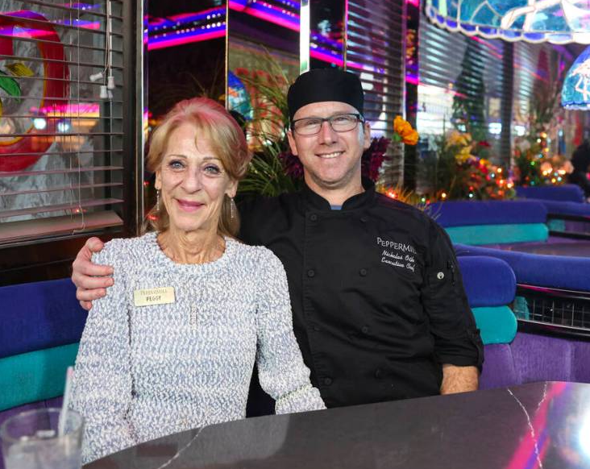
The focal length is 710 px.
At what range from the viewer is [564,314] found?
3.29 m

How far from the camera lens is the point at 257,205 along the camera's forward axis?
2352 millimetres

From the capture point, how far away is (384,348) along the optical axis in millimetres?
2179

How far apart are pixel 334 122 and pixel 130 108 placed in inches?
36.2

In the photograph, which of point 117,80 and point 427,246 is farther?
point 117,80

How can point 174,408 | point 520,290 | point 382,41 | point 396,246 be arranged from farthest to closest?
point 382,41, point 520,290, point 396,246, point 174,408

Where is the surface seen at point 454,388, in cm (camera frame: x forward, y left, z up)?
(222, -49, -47)

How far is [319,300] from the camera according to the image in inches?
83.6

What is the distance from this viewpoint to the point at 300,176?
2619 mm

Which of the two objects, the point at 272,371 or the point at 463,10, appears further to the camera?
the point at 463,10

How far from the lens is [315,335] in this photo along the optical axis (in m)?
2.12

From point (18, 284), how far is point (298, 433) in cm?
127

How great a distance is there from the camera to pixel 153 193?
2.81m

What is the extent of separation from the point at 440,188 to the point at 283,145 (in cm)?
342

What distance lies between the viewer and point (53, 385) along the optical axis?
6.20 feet

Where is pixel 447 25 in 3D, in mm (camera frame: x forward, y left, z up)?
(5026, -1078, 1479)

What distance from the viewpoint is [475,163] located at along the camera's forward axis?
6.09 meters

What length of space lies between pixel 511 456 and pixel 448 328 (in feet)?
3.55

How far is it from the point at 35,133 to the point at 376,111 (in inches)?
150

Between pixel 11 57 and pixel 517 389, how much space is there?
67.7 inches

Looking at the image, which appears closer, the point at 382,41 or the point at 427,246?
the point at 427,246

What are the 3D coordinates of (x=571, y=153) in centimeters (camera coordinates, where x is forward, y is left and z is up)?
(1638, -627, 185)

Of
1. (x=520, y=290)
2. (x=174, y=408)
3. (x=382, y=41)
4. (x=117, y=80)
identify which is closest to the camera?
(x=174, y=408)
